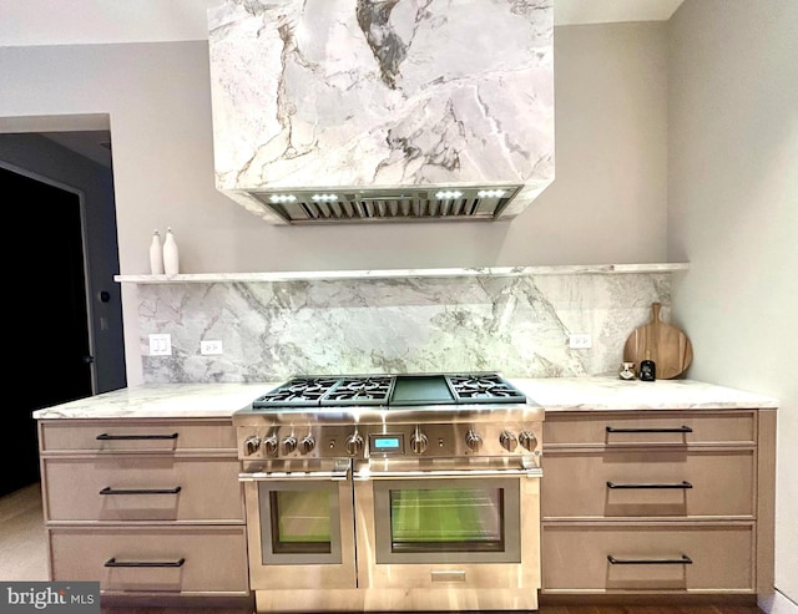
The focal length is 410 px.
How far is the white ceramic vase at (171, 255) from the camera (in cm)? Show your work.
Edges: (169, 228), (172, 276)
True size ≈ 26.5 cm
Size in pixels = √((172 − 169)² + (276 − 228)²) = 48 px
Depth = focal length × true size / size in pixels = 410 × 26.5 / 48 = 226.4 cm
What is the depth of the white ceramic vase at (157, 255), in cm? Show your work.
Edges: (154, 230), (156, 275)
True size ≈ 24.5 cm
Size in pixels = √((156 − 154)² + (275 − 230)²) = 45 px
Depth = focal length × true size / size in pixels = 410 × 24.5 / 45 = 223.2 cm
